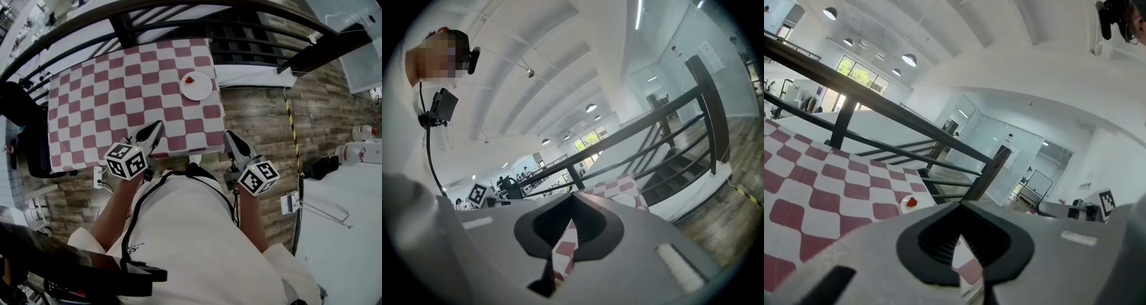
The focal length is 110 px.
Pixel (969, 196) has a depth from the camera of 164 cm.
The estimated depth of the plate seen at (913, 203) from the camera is 42 cm.
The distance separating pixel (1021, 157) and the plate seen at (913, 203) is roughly 398 cm.
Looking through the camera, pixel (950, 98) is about 357 cm away.
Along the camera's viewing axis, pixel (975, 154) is 120 cm out.
